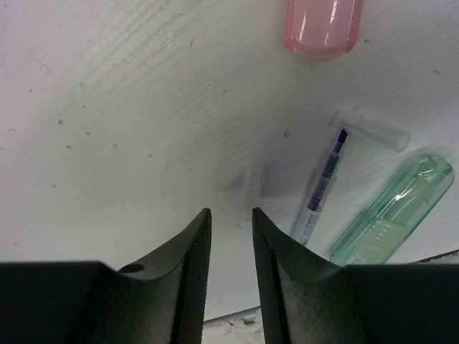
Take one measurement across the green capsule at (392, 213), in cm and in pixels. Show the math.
Physical size ≈ 2.5 cm
Endpoints: (375, 199), (413, 231)
Size in the image = √((413 - 375)² + (231 - 199)²) = 50 px
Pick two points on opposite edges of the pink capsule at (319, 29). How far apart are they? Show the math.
Physical size ≈ 2.7 cm
Endpoints: (285, 29), (358, 29)
Size in the image = 358 - 285 = 73 px
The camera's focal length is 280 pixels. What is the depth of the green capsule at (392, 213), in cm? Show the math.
Depth = focal length × physical size / size in the image = 280 × 2.5 / 50 = 14.0 cm
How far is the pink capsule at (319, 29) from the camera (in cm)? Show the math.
Depth = focal length × physical size / size in the image = 280 × 2.7 / 73 = 10.4 cm
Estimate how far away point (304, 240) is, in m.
0.165
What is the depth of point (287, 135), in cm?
13.8
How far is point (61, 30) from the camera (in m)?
0.127
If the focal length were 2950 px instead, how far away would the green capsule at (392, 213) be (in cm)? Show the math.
Depth = focal length × physical size / size in the image = 2950 × 2.5 / 50 = 147.5 cm
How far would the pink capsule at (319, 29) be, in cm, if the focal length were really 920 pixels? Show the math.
Depth = focal length × physical size / size in the image = 920 × 2.7 / 73 = 34.0 cm
